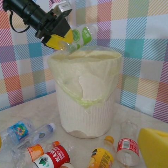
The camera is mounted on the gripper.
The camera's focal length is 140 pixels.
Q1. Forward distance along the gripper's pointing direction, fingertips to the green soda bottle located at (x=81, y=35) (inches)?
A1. 15 in

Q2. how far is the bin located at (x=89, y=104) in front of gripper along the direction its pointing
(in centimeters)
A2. 30 cm

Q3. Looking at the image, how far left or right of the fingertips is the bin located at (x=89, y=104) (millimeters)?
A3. 71 mm to the right

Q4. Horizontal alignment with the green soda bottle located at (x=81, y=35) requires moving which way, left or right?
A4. Right

